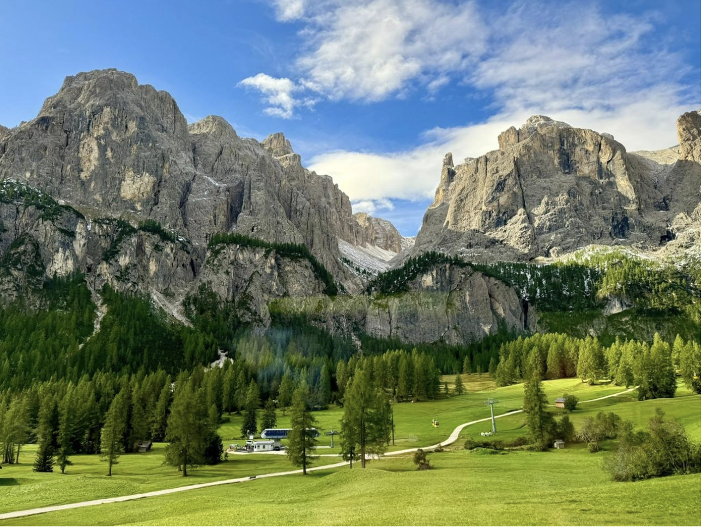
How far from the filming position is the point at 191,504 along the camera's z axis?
44.0 metres

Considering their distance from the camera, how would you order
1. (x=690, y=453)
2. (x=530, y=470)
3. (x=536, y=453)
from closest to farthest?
(x=690, y=453), (x=530, y=470), (x=536, y=453)

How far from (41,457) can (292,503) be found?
4867cm

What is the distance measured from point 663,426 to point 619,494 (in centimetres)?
1290

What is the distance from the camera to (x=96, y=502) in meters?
50.2

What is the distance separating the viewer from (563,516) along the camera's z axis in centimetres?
3211

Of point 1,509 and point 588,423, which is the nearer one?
point 1,509

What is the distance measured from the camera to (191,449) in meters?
69.4

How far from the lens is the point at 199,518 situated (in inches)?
1505

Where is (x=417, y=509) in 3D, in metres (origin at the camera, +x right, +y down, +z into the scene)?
(4.86, 17.97, 36.95)

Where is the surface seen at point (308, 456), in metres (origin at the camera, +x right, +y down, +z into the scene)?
(-5.66, 25.95, 67.90)

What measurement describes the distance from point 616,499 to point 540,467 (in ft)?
67.7

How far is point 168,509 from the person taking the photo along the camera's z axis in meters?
43.6

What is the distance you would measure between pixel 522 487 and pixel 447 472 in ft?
40.7

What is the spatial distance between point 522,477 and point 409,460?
2081 cm

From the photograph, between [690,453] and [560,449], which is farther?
[560,449]

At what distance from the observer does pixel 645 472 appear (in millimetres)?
43884

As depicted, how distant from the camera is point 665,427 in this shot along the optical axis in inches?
1836

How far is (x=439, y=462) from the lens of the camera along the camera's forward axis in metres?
62.2

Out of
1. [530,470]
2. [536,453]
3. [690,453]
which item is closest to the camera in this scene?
[690,453]

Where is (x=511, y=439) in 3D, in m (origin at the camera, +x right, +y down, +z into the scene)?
(24.49, 26.92, 77.40)

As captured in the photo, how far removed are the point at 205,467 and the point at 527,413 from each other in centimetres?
4792
